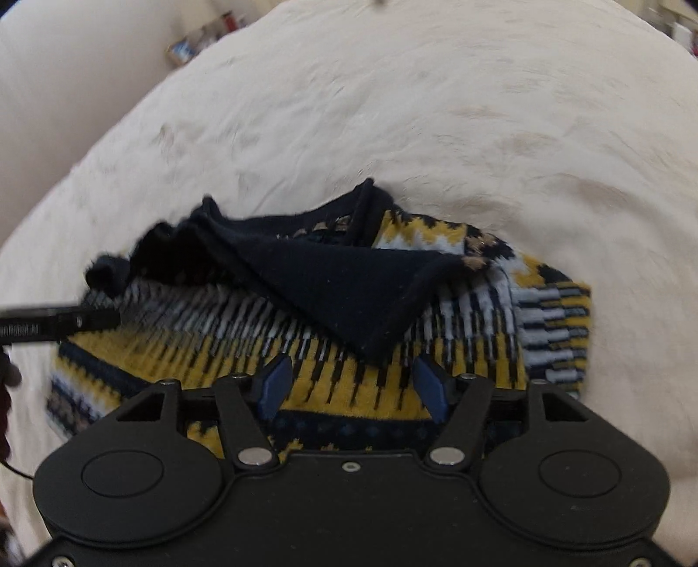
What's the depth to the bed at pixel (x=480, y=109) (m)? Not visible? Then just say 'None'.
Approximately 0.268 metres.
